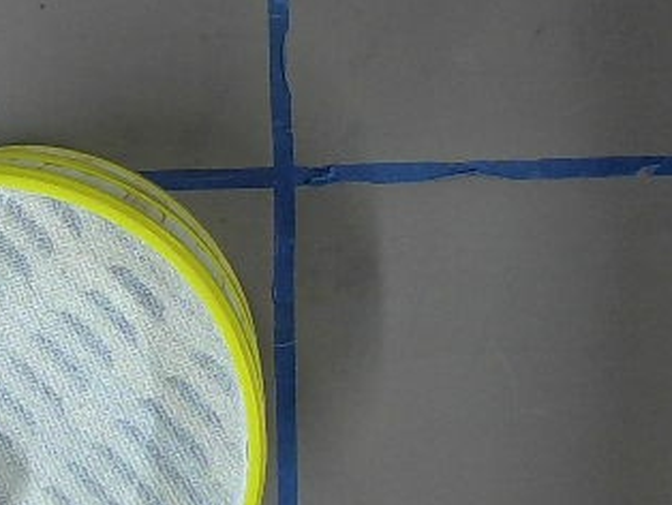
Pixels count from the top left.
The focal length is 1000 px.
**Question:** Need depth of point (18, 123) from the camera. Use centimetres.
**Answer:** Roughly 46.5 centimetres from the viewpoint.

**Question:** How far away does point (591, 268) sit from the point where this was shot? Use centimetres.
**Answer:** I'd say 50.9 centimetres.

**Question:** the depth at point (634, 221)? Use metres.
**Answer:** 0.508 metres or so.

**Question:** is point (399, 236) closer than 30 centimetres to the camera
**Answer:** No.

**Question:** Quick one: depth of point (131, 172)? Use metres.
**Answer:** About 0.459 metres.

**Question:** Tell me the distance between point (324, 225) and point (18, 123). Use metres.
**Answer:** Straight line: 0.157 metres.

